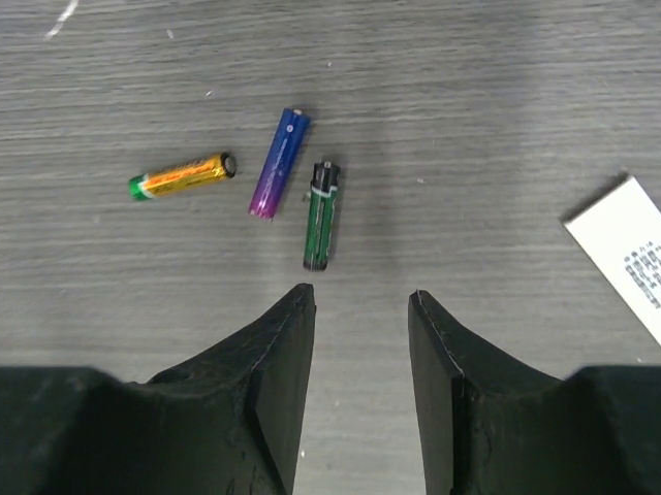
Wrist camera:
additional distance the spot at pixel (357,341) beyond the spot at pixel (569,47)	2.0 inches
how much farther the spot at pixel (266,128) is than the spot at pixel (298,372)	2.3 inches
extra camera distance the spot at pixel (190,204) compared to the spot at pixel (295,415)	3.0 inches
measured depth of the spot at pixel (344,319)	7.7 inches
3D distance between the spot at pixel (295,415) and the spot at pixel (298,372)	0.4 inches
